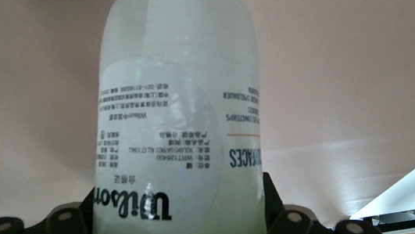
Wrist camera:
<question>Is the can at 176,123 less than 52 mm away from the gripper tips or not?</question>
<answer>No.</answer>
